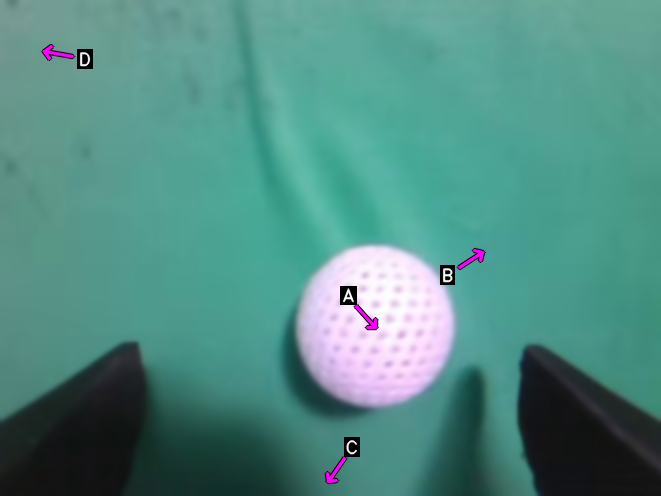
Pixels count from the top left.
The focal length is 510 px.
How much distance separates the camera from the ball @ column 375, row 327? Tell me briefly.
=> Along the camera's viewing axis, the ball @ column 375, row 327 is 11.6 cm out.
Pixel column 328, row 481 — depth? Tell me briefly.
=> Relative to the camera, pixel column 328, row 481 sits at a depth of 16.4 cm.
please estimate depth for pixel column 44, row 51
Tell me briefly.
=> Pixel column 44, row 51 has a depth from the camera of 13.9 cm.
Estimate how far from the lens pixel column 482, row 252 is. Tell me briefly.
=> Pixel column 482, row 252 appears at a camera distance of 14.9 cm.
